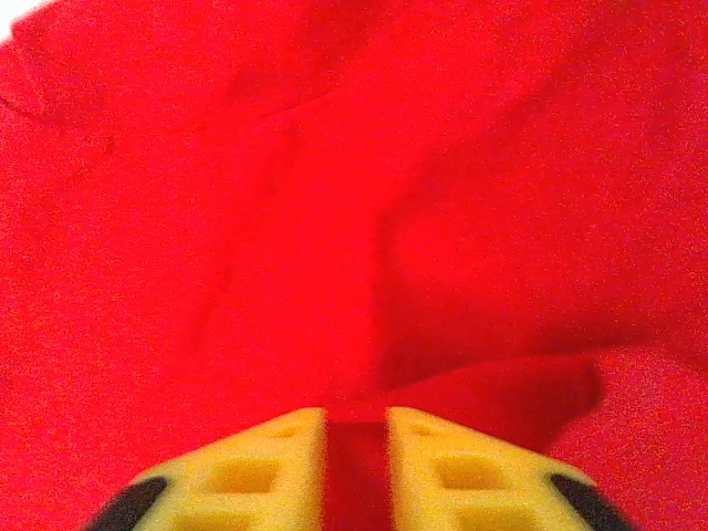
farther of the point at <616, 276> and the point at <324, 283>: the point at <324, 283>
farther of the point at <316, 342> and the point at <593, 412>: the point at <316, 342>
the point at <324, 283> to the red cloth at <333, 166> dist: 41 mm
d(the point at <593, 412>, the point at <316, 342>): 92 mm
